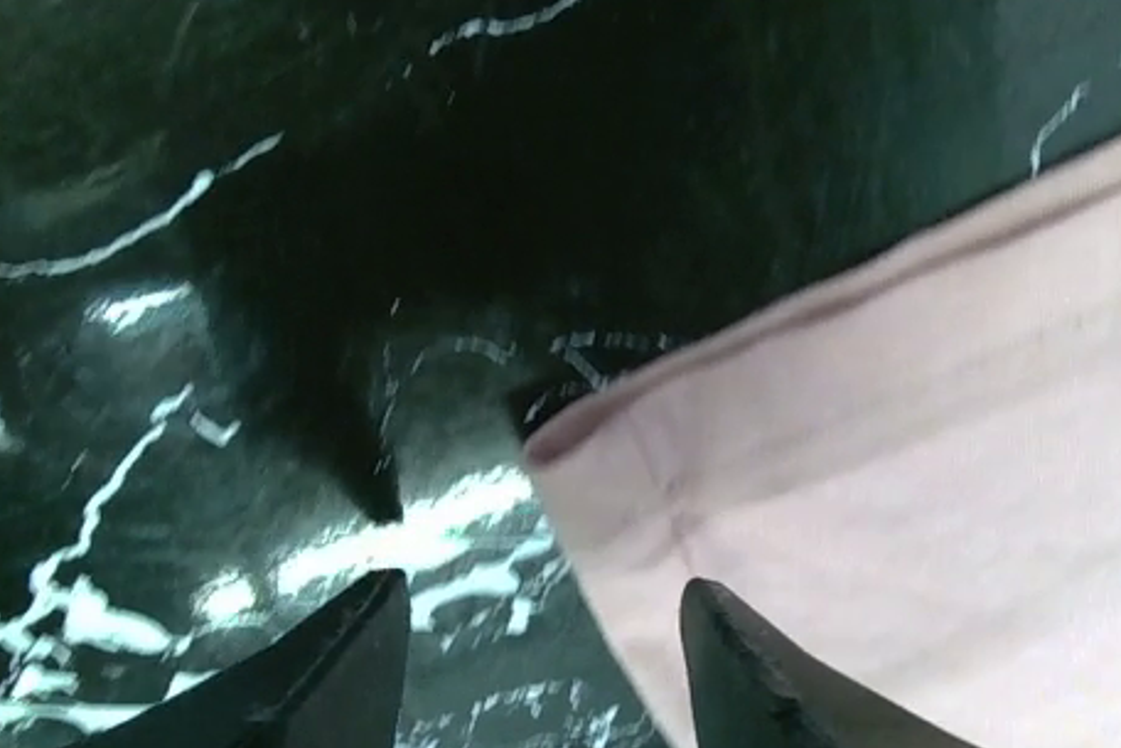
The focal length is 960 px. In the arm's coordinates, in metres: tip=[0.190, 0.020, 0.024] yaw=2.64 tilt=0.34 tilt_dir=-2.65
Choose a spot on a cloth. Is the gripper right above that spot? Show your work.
Cloth: pixel (1021, 463)
Going straight down, the gripper lands at: (525, 539)
Error right in the picture ≈ 0.092 m
Error up in the picture ≈ 0.006 m
Picture right, in the arm's axes = (cos(yaw), sin(yaw)) = (cos(2.64), sin(2.64)) = (-0.877, 0.481)
Picture up, in the arm's axes = (-sin(yaw), cos(yaw)) = (-0.481, -0.877)
Move = error right · picture right + error up · picture up = 0.092 · (-0.877, 0.481) + 0.006 · (-0.481, -0.877) = (-0.084, 0.039) m
Goal = tip + move = (0.190, 0.020) + (-0.084, 0.039) = (0.106, 0.059) m
Length of the move = √((-0.084)² + 0.039²) = 0.093 m
Lined up (within 0.02 m)? 0.093 ≥ 0.02, so no
